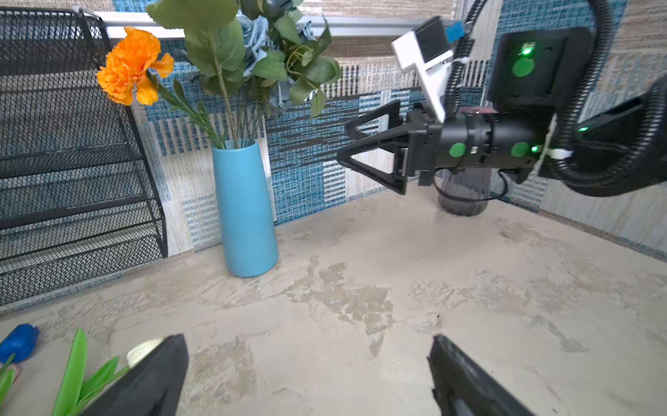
Q1. distance the spot at (113, 290) and the spot at (138, 129)
[inches]
A1. 10.6

Q2. How far into the scene is the spot at (171, 206), counting from the camera (inches)?
A2. 19.1

Q3. Is the spot at (113, 290) or the spot at (528, 264) the nearer one?
A3. spot at (113, 290)

Q4. Which object, the spot at (138, 129) or the spot at (242, 14), has more distance to the camera?
A4. spot at (138, 129)

